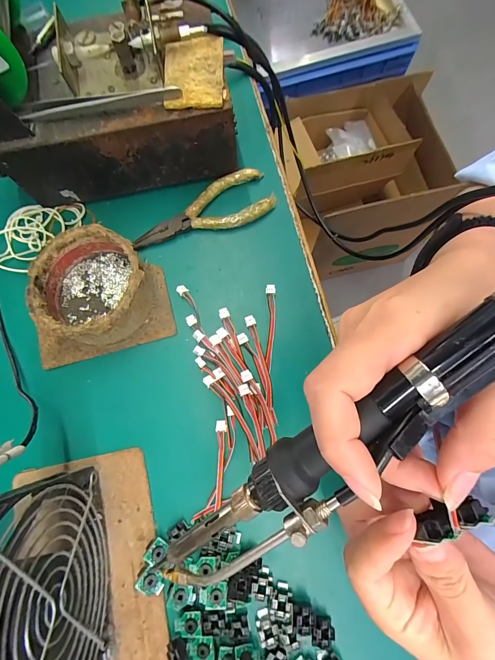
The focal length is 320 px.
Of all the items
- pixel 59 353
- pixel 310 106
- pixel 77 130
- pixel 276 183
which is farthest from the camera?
pixel 310 106

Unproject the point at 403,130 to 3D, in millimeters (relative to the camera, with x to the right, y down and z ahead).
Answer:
(408, -522, 830)

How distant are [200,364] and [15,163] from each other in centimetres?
20.2

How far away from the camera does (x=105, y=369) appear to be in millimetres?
255

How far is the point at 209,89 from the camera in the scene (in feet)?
0.728

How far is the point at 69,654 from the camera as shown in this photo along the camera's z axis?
16.6cm

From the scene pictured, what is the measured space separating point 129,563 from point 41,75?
358 mm

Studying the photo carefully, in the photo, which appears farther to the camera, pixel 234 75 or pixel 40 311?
pixel 234 75

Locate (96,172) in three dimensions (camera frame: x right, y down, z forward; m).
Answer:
(-0.122, -0.128, 0.256)

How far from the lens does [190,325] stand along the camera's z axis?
10.08 inches

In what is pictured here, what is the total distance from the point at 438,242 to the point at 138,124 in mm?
216

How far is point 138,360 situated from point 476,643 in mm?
243

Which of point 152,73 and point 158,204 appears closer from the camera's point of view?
point 152,73

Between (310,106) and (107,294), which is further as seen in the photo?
(310,106)

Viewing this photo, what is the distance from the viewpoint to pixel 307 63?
31.61 inches

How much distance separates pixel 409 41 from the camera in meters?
0.819

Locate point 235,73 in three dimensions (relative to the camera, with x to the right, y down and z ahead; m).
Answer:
(-0.012, -0.255, 0.314)

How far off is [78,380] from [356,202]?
880mm

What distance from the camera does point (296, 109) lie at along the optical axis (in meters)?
0.772

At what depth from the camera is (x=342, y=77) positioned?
82.1 cm

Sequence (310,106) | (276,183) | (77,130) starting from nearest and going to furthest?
(77,130) < (276,183) < (310,106)

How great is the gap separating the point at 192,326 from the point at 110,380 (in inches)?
3.07

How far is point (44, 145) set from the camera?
22.4 centimetres
